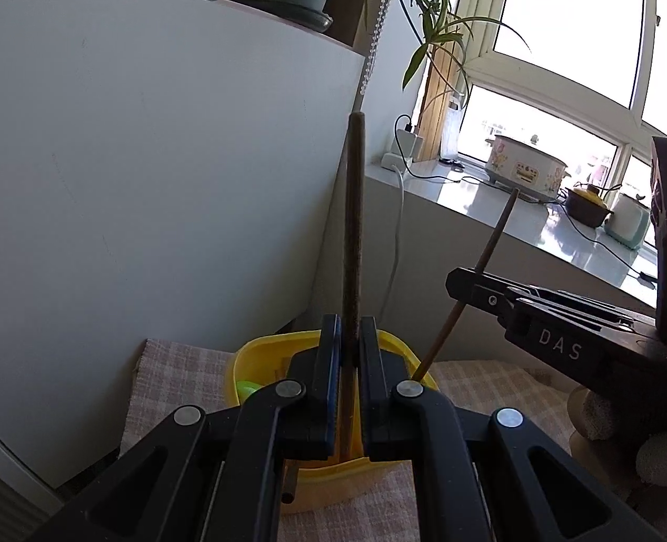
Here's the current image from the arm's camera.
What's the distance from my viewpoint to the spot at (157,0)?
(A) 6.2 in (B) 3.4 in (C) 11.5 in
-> A
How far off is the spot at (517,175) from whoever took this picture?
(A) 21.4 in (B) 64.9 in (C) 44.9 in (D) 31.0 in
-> D
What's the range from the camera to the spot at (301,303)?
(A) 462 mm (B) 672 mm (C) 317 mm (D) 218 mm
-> B
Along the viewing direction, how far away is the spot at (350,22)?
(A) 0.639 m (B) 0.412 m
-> B
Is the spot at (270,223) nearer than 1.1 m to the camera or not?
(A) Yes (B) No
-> A
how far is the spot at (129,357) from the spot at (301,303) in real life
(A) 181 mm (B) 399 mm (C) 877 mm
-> B
